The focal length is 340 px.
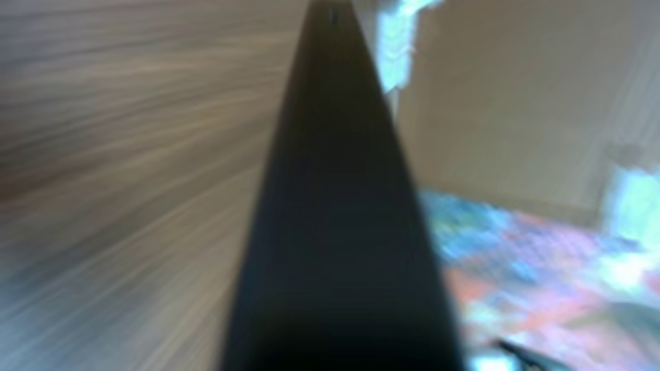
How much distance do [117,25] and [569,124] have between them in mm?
857

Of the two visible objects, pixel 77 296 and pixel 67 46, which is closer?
pixel 67 46

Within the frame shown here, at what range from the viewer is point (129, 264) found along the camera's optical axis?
17.7 cm

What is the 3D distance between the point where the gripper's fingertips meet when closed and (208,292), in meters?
0.178

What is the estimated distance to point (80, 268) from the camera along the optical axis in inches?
6.04

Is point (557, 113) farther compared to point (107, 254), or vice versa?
point (557, 113)

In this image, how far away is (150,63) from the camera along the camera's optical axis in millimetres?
161

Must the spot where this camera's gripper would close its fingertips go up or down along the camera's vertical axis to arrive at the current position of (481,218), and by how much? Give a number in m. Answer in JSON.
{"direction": "down", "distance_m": 0.057}

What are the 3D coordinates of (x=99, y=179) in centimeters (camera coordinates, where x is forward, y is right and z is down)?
(15.2, -10.6, -0.3)

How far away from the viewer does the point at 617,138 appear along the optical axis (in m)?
0.709

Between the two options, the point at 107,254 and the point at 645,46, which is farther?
the point at 645,46

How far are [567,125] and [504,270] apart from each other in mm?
439

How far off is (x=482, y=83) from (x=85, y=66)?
80.2cm

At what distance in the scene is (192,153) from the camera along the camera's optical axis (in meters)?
0.199

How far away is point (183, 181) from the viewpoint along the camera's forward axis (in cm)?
19.8

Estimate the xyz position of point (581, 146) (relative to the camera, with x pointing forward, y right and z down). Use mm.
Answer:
(741, 559, -88)

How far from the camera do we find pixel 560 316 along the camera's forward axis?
3.120ft

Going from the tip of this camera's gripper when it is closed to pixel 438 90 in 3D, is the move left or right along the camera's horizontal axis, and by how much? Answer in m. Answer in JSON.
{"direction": "right", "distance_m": 0.265}

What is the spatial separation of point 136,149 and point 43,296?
2.92 inches

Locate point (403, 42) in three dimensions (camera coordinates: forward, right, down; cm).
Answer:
(46.0, 10.0, -19.7)

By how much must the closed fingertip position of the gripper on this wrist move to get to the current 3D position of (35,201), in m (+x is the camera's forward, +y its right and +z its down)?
(0.036, -0.116, -0.028)

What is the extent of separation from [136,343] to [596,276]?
1.102m

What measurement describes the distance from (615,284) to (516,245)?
251 millimetres

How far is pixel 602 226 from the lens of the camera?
79.7 cm

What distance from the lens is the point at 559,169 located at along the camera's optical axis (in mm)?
779

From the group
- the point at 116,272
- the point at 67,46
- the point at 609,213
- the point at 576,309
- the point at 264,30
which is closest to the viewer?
the point at 67,46

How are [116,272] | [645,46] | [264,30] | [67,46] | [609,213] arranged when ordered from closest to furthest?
[67,46] < [116,272] < [264,30] < [645,46] < [609,213]
